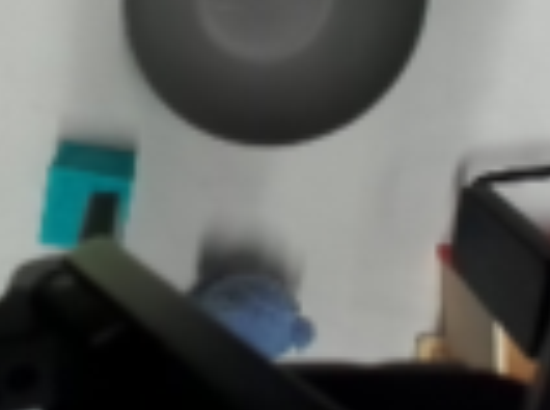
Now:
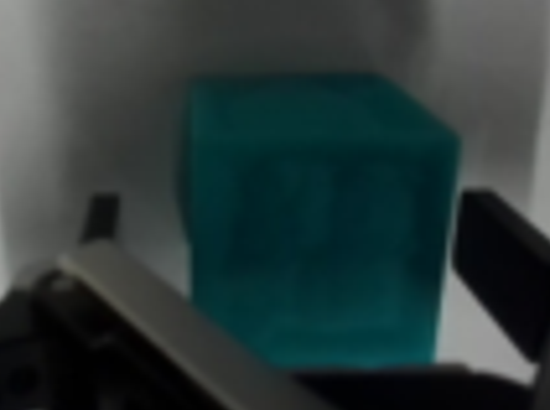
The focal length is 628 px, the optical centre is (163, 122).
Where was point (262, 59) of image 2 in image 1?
[89, 137]
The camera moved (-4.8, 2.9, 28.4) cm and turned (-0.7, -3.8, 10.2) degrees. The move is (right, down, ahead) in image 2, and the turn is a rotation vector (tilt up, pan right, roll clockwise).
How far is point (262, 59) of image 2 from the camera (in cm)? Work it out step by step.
In image 1: (89, 137)
Lens distortion: small
With the camera's turn undone = (89, 137) rotated by (0.7, 3.8, -10.2) degrees = (134, 138)
Disparity in x = 134 - 262 = -128 px
Pixels from centre = 134 - 163 = -29 px
Depth = (focal length × move right - pixels from centre × move ahead) / disparity = (628 × (-4.8) - (-29) × 28.4) / (-128) = (-3014.4 - (-823.6)) / (-128) = -2190.8 / (-128) = 17.1 cm
